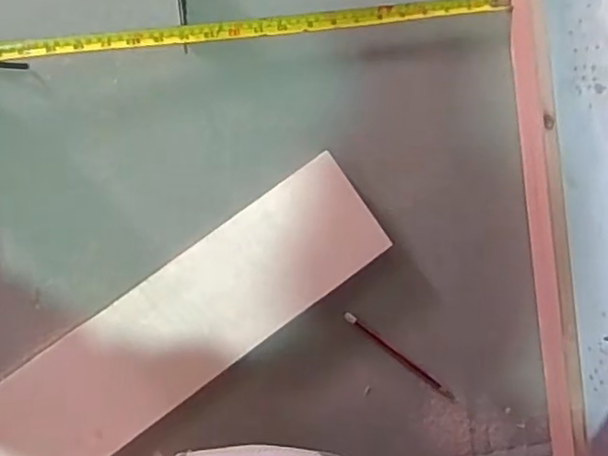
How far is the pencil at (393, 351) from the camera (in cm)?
64.5
